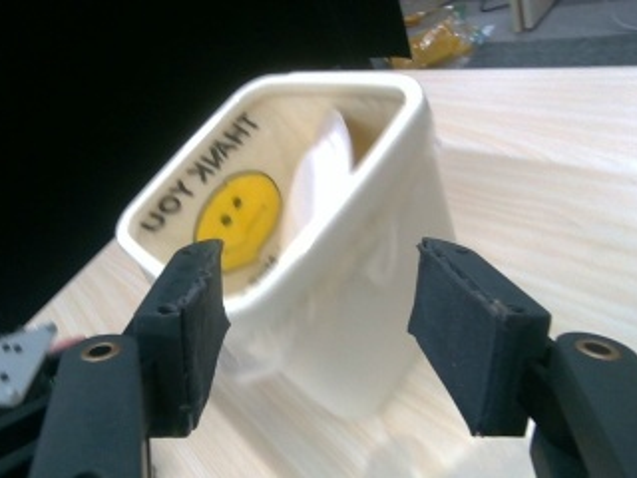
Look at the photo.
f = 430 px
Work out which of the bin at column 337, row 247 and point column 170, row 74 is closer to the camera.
bin at column 337, row 247

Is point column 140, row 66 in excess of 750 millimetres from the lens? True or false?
true

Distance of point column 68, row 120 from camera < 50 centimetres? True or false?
false

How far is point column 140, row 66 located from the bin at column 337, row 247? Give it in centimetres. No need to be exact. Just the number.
125

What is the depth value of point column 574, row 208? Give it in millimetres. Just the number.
315

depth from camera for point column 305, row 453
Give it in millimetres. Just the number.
279

